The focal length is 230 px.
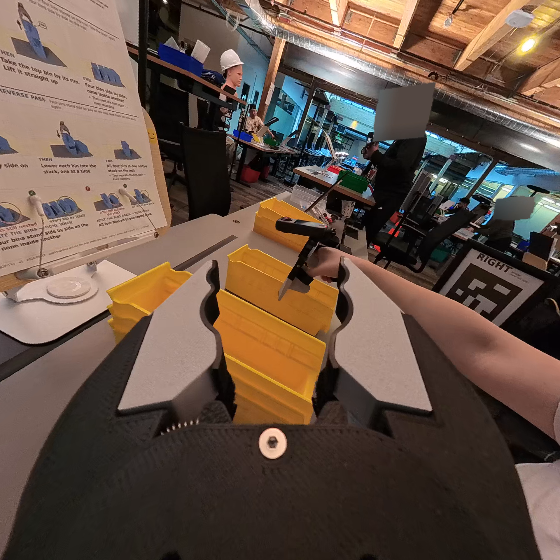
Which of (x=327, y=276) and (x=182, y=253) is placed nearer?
(x=327, y=276)

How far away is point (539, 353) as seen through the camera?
1.178 feet

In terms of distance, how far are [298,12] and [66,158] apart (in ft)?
20.652

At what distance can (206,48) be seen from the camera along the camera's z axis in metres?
1.901

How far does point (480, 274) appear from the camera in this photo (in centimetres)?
77.4

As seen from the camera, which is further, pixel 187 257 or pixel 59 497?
pixel 187 257

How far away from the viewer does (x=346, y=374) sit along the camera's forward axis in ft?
0.224

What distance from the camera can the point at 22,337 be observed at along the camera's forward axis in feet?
1.152

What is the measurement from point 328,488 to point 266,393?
0.833ft

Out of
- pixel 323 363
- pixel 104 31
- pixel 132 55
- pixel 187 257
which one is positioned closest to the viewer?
pixel 104 31

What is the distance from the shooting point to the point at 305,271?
1.702ft

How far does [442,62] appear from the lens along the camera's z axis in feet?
14.846

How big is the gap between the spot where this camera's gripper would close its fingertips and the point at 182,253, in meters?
0.611

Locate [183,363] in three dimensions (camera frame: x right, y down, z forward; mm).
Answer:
(-30, 26, 72)

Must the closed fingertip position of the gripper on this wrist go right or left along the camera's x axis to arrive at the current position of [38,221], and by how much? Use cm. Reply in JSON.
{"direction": "left", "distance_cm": 30.0}

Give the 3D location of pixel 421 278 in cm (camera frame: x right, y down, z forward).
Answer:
(217.0, -2.9, 360.9)

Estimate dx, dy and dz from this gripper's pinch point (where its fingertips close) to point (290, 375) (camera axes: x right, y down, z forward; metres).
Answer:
(0.017, 0.171, 0.232)

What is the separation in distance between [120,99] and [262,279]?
404 millimetres

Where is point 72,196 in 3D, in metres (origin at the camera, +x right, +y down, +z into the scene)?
(-0.289, -0.116, 0.326)

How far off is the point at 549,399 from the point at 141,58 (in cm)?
233.0

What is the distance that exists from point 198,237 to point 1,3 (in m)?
0.577

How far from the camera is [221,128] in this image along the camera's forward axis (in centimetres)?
387.7

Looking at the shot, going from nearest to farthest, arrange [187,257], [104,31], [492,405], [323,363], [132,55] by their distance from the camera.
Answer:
[104,31]
[323,363]
[187,257]
[492,405]
[132,55]

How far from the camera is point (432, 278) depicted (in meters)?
3.762

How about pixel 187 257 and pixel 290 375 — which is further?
pixel 187 257

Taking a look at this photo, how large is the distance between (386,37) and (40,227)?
678.6 cm

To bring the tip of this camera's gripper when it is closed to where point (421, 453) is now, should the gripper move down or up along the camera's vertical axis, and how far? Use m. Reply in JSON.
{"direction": "down", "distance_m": 0.053}
